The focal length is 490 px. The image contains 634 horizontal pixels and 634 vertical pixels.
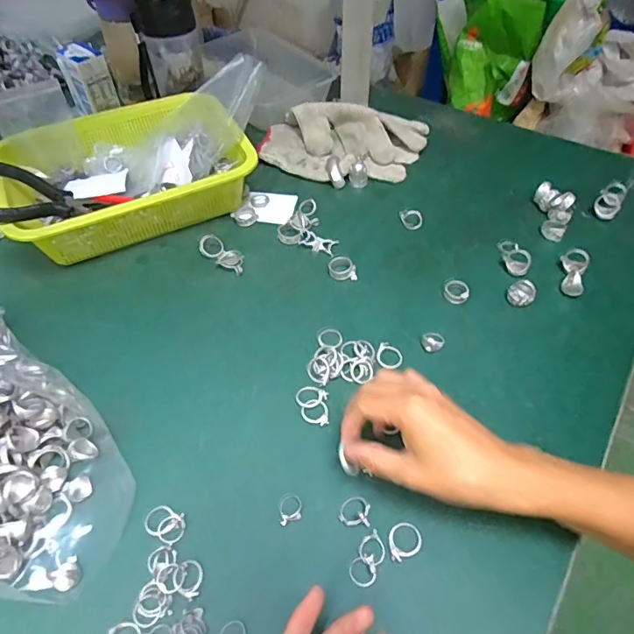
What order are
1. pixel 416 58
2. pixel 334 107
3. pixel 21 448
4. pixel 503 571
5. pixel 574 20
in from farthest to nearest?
1. pixel 416 58
2. pixel 574 20
3. pixel 334 107
4. pixel 21 448
5. pixel 503 571

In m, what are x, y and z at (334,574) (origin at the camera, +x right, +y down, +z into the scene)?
(0.013, 0.179, 0.341)

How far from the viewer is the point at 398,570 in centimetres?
34.1

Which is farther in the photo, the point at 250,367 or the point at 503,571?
the point at 250,367

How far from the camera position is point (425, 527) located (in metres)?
0.356

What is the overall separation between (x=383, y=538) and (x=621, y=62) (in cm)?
160.2

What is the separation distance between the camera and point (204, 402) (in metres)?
0.428

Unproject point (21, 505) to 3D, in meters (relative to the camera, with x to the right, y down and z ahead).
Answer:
(-0.216, 0.138, 0.358)

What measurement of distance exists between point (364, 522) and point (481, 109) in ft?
4.850

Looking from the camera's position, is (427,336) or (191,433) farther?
(427,336)

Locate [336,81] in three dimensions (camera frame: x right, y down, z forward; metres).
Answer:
(0.028, -0.340, 0.704)

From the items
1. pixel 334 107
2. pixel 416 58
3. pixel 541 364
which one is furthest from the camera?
pixel 416 58

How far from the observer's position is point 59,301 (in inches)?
19.36

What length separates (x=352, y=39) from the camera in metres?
0.652

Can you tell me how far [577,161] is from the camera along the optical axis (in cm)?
62.6

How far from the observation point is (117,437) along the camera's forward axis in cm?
40.7

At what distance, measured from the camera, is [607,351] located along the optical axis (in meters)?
0.447

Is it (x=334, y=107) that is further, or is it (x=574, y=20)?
(x=574, y=20)

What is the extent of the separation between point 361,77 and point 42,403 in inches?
22.81

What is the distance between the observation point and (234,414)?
1.371 feet

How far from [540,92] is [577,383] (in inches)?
49.09

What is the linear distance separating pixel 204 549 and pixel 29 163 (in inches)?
18.99

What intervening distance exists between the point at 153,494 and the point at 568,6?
4.893 ft
